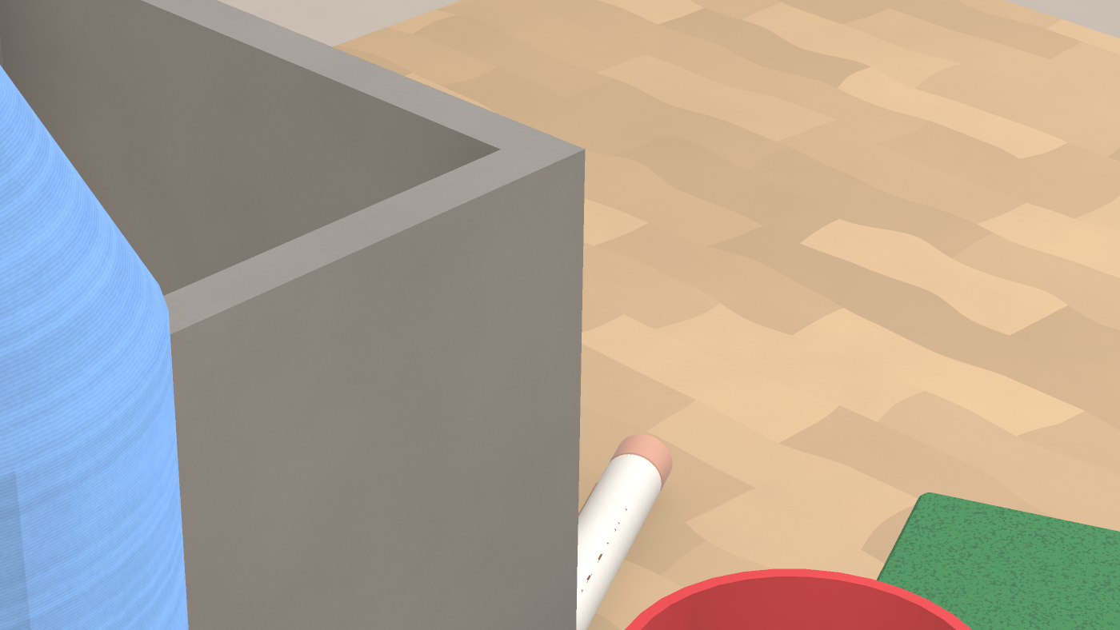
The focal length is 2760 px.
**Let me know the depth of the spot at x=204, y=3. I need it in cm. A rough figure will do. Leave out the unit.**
65

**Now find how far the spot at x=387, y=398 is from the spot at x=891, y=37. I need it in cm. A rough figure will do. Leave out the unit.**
55

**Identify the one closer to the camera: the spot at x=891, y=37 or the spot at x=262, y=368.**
spot at x=262, y=368

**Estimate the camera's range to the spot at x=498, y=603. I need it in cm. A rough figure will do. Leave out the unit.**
61

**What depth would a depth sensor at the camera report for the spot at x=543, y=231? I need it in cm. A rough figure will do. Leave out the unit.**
58

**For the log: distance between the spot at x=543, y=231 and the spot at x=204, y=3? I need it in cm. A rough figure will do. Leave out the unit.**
12

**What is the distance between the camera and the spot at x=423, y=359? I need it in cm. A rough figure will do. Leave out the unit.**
56

